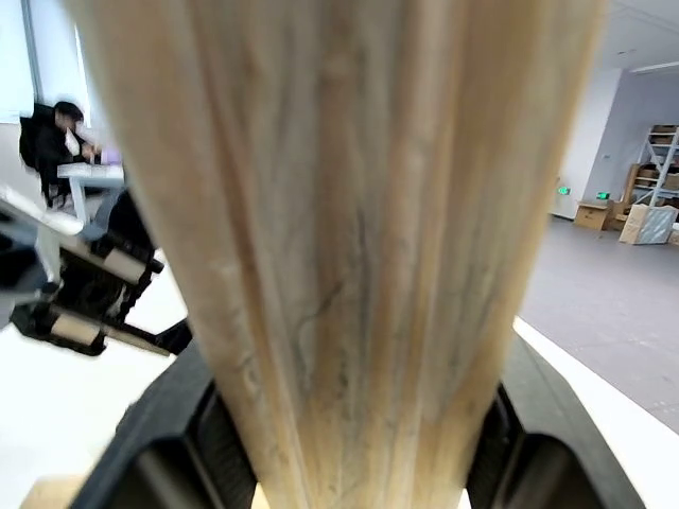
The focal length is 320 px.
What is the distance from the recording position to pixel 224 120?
3.9cm

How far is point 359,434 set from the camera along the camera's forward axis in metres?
0.06

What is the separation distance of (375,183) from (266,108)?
1.6 cm

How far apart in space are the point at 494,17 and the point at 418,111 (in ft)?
0.04

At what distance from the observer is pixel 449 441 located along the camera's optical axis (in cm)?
6.1

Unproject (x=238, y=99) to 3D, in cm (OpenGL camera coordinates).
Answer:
(-1.3, 2.0, -3.8)

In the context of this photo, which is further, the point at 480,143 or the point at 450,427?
the point at 450,427

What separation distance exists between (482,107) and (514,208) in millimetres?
14

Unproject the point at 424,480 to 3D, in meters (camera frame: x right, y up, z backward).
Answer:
(0.015, -0.043, -0.066)

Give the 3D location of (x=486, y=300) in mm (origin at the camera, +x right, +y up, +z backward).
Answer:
(20, -5, -49)

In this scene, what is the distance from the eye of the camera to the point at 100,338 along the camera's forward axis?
183 millimetres

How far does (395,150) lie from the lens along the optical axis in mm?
39

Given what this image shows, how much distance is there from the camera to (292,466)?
0.07 m

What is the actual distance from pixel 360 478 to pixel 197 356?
41 millimetres

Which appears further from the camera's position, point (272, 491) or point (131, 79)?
point (272, 491)

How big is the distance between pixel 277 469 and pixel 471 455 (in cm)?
3.9

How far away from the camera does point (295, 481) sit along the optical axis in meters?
0.07

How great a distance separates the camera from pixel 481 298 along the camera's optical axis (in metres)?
0.05

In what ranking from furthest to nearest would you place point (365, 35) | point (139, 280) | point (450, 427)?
point (139, 280) > point (450, 427) > point (365, 35)

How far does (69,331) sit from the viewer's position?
0.555ft

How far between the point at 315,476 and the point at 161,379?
0.04 meters

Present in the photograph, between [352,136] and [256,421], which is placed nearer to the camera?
[352,136]

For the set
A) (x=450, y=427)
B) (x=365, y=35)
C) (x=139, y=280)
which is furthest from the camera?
(x=139, y=280)
